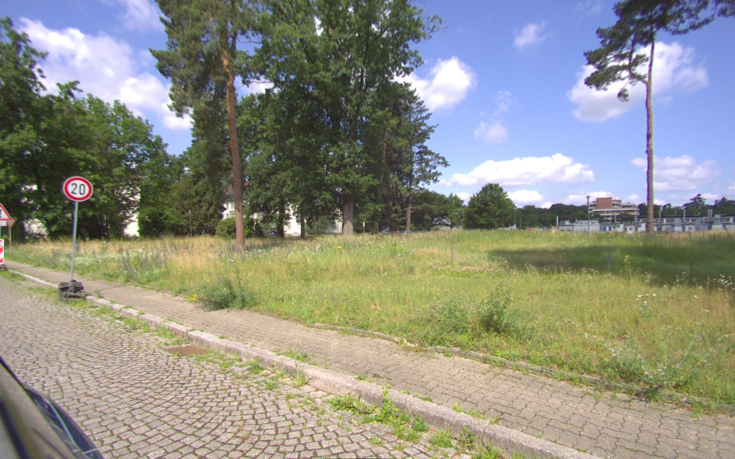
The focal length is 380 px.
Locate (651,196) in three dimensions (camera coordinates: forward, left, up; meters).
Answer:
(32.78, -24.84, 2.64)

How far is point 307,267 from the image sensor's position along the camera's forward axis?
528 inches

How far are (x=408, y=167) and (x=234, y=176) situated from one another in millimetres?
57656

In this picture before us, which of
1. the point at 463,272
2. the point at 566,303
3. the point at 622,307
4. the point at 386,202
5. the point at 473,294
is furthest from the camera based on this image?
the point at 386,202

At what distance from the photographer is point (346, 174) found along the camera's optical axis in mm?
33313

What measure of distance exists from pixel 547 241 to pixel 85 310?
85.7ft

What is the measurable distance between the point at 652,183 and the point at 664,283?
100ft

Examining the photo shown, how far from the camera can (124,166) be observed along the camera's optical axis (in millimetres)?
44859

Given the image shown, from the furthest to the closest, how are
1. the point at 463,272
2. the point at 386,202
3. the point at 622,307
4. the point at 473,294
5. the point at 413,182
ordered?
1. the point at 413,182
2. the point at 386,202
3. the point at 463,272
4. the point at 473,294
5. the point at 622,307

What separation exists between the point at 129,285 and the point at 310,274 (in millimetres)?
5307

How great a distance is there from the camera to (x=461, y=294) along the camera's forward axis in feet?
26.4

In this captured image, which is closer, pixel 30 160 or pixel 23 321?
pixel 23 321

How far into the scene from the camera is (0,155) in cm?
2822

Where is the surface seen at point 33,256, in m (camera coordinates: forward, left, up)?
(21.33, 18.36, -1.51)

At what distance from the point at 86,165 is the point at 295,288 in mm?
33842

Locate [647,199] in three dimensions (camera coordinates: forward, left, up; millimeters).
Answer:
(32910, -24667, 2392)

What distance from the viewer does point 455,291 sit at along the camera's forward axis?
839 centimetres

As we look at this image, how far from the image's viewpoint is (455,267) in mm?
13583

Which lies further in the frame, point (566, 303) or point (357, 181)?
point (357, 181)

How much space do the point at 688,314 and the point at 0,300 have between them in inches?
587

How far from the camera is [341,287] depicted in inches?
382

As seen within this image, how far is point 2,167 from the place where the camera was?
29.6 m
